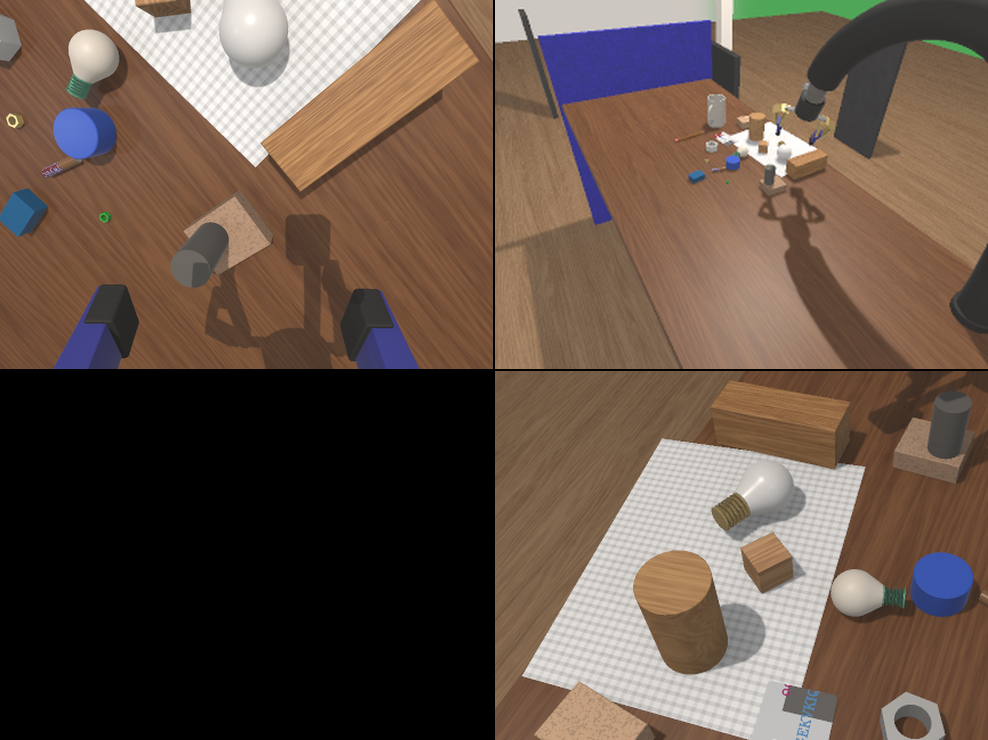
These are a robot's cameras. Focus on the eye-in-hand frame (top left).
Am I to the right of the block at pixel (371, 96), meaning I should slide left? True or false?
False.
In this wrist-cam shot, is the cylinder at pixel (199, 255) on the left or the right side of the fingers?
Left.
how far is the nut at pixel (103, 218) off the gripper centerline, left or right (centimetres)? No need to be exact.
Left 15 centimetres.
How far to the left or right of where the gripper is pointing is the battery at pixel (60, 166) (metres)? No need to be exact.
Left 0.18 metres.
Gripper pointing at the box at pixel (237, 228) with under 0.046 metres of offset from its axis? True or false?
False.
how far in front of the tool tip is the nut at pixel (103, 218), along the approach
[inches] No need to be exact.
About 6 inches.
